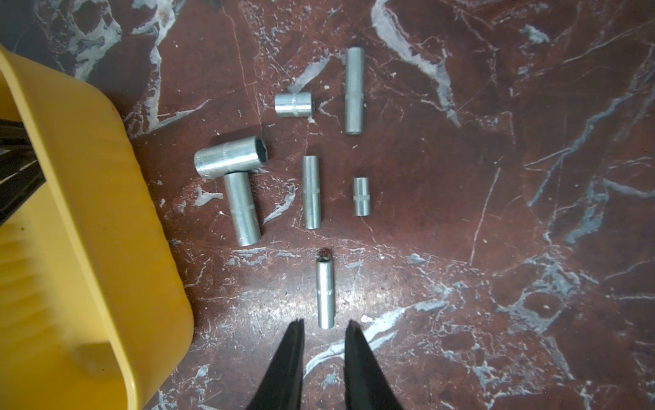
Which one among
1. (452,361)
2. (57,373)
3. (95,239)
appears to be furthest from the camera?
(57,373)

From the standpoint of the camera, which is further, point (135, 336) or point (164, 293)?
point (164, 293)

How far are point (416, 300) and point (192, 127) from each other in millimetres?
204

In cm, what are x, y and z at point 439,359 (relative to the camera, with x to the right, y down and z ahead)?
(8.4, 10.6, 16.5)

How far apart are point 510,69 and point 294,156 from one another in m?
0.142

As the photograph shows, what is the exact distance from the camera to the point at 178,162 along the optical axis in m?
0.181

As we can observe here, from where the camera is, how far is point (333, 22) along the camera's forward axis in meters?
0.150

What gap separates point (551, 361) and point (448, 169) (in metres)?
0.137

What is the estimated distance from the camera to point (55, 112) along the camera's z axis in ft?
0.423

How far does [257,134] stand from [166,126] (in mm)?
75

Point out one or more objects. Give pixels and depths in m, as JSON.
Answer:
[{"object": "slim socket", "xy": [325, 290], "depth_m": 0.162}]

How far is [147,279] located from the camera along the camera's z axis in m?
0.157

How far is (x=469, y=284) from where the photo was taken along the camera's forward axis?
0.509ft

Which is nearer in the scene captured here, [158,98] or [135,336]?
[135,336]

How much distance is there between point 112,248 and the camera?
138 millimetres

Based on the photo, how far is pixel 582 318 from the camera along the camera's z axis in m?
0.146

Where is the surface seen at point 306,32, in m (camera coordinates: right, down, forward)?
(-0.010, -0.105, 0.154)

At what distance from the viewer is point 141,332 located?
140 millimetres
